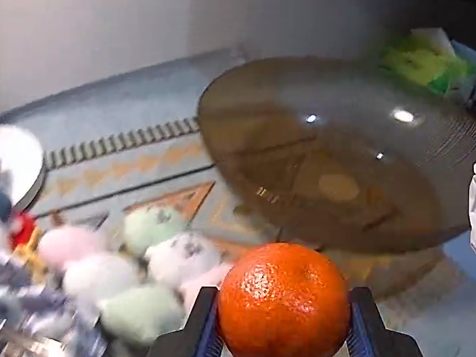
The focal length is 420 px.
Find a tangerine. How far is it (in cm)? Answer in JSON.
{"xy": [284, 309], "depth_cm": 10.0}
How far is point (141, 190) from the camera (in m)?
0.35
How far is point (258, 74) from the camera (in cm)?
41.3
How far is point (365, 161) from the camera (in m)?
0.42
